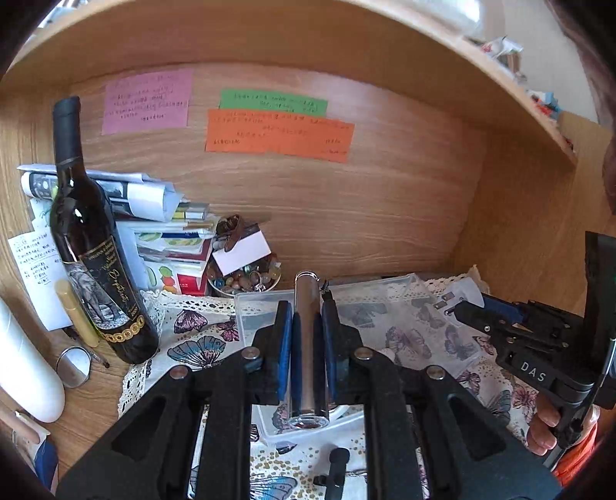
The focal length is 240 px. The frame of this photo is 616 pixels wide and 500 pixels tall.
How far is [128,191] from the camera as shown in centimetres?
17.5

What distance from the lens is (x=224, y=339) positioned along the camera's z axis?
0.866 ft

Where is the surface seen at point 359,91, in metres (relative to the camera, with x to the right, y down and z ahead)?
(0.073, -0.225, 0.280)

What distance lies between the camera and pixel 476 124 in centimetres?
32.2

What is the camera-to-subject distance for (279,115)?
0.281m

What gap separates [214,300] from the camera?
28.0 centimetres

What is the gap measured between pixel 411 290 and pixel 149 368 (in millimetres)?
375

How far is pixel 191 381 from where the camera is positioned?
0.061 meters

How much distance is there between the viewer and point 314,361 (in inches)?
3.54

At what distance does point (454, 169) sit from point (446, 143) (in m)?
0.059

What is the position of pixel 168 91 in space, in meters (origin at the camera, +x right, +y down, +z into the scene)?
(-0.187, -0.210, 0.223)

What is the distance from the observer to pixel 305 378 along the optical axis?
0.083 metres

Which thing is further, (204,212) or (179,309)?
(204,212)

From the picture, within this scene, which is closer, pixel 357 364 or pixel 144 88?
pixel 357 364

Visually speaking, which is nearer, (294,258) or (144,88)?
(144,88)

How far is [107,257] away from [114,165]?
0.204 meters

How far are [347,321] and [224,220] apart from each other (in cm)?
23.4

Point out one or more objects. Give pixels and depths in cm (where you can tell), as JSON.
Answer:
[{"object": "clear plastic bin", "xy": [404, 304]}, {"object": "silver metal flashlight", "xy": [307, 346], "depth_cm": 9.6}, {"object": "dark wine bottle", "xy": [92, 246]}]
